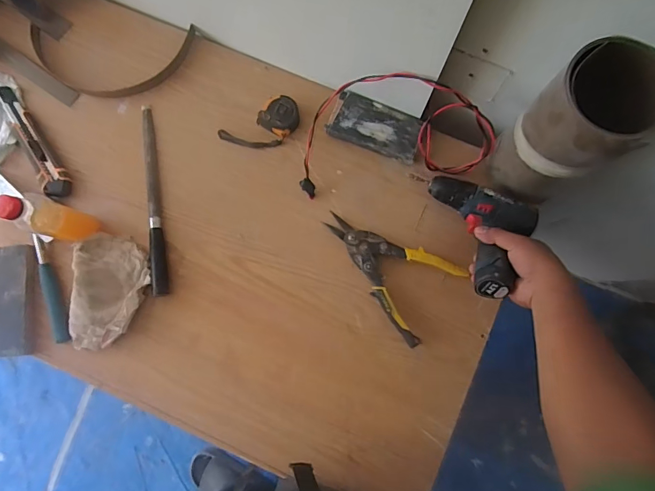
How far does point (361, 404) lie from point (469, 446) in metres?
0.77

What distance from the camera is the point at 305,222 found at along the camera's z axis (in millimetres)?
681

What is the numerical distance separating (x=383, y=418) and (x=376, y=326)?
0.14m

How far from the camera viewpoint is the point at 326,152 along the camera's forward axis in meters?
0.69

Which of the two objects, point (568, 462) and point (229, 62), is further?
point (229, 62)

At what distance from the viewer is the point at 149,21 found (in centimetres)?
73.1

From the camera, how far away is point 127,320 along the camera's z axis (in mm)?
645

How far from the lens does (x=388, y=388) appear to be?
25.00 inches

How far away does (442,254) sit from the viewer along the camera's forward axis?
2.218ft

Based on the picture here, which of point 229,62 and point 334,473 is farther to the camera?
point 229,62

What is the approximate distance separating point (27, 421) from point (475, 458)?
1.31m

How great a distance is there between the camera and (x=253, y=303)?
2.208 feet

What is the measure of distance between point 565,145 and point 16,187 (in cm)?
80.8

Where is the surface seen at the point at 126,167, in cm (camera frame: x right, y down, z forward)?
(-33.7, -13.1, 70.0)

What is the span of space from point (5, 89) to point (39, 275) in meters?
0.34

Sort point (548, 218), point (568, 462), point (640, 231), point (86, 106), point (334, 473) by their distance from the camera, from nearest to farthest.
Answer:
point (568, 462)
point (334, 473)
point (86, 106)
point (640, 231)
point (548, 218)

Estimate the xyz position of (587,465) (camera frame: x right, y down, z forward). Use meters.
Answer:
(0.216, 0.183, 0.348)

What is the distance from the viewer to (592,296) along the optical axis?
3.979 feet

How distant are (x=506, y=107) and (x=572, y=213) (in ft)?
1.73

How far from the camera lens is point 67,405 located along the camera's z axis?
124.6 cm

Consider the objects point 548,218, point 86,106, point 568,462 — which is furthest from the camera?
point 548,218

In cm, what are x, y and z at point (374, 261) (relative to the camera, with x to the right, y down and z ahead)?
(7.5, 2.5, 66.0)

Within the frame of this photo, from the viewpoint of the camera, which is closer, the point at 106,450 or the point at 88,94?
the point at 88,94
